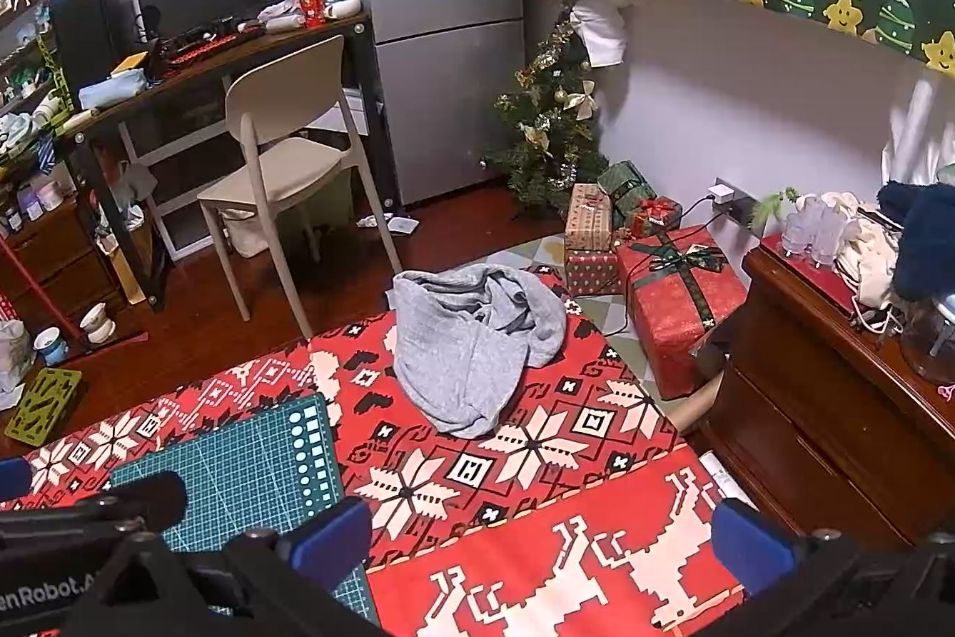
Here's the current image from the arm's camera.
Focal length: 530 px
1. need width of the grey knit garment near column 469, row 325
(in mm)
roughly 177 millimeters
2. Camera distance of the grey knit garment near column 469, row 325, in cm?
roughly 57.1 centimeters
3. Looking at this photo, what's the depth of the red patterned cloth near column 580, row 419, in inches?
roughly 20.7 inches
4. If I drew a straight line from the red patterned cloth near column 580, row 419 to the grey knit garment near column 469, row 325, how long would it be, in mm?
roughly 158 millimeters
